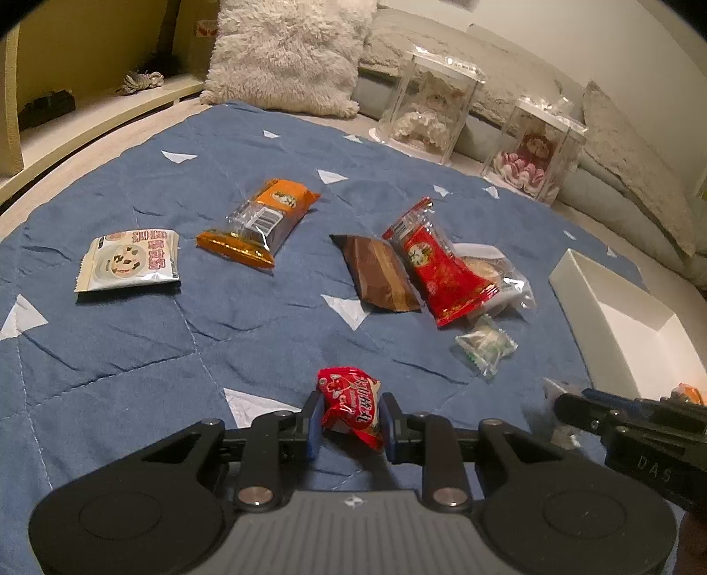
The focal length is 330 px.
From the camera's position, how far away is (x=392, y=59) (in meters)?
0.614

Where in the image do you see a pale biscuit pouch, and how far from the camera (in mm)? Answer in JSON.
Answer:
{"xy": [128, 261], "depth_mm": 172}

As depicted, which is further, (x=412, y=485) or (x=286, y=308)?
(x=286, y=308)

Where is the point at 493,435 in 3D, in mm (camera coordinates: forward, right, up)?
(86, 41, -33)

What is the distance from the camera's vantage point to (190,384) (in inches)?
5.90

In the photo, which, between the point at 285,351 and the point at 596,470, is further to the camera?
the point at 285,351

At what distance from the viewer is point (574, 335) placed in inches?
12.30

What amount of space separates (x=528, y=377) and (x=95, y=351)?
31.0 centimetres

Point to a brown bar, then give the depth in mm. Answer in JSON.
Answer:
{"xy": [376, 274], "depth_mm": 260}

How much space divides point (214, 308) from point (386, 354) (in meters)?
0.115

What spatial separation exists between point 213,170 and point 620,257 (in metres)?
0.813

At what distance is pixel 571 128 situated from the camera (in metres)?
0.476

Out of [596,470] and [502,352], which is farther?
[502,352]

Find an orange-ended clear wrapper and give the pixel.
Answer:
[256, 221]

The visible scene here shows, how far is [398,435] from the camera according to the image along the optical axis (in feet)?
0.343

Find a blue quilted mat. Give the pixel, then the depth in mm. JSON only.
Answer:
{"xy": [133, 345], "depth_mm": 148}

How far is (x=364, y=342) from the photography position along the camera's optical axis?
21.8cm

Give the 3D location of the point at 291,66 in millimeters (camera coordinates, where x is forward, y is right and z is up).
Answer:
(479, -118, 488)

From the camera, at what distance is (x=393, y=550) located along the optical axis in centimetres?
4.6

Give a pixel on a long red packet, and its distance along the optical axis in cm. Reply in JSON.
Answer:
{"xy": [438, 265], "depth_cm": 27.6}

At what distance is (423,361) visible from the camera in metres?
0.226

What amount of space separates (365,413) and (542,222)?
53.2 cm

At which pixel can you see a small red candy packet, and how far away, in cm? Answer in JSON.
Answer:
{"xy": [351, 404], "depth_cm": 14.5}
